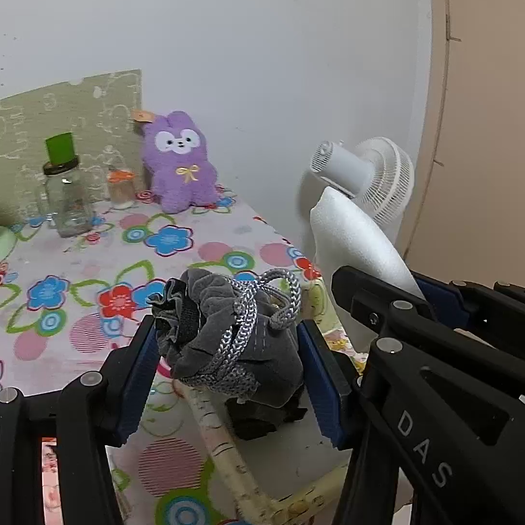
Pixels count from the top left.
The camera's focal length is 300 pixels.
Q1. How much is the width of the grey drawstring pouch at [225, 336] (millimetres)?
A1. 48

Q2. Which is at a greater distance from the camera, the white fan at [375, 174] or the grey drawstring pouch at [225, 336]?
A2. white fan

